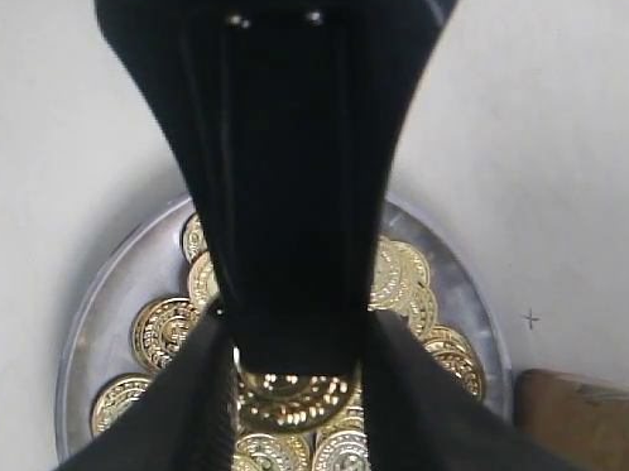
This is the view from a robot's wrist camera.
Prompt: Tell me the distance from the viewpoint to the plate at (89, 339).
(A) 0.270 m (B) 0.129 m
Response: (A) 0.270 m

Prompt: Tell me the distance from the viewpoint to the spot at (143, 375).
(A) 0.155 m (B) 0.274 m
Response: (B) 0.274 m

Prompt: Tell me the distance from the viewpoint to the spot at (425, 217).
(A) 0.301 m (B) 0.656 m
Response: (A) 0.301 m

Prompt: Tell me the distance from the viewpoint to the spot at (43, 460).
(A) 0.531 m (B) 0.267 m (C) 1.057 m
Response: (B) 0.267 m

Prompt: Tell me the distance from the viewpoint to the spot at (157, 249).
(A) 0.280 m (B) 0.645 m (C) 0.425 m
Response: (A) 0.280 m

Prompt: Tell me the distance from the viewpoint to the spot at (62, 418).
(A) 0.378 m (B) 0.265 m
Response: (B) 0.265 m

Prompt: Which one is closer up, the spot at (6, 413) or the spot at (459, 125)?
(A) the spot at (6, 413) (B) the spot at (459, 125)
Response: (A) the spot at (6, 413)

